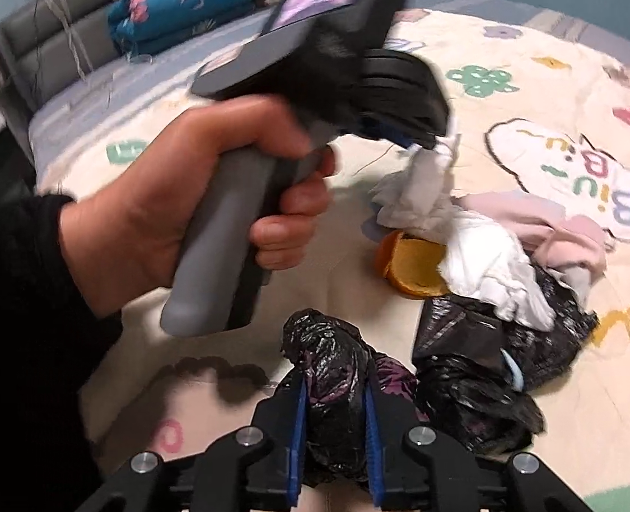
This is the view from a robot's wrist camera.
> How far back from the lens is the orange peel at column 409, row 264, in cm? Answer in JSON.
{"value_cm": 19.8}
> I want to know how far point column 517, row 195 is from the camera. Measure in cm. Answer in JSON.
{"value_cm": 21.4}
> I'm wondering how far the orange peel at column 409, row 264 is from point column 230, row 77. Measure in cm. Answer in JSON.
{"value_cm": 14.0}
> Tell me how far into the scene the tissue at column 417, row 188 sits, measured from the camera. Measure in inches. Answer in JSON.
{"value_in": 8.4}
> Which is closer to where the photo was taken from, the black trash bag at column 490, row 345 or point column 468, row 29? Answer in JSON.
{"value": "black trash bag at column 490, row 345"}
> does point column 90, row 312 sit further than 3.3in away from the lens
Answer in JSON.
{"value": true}
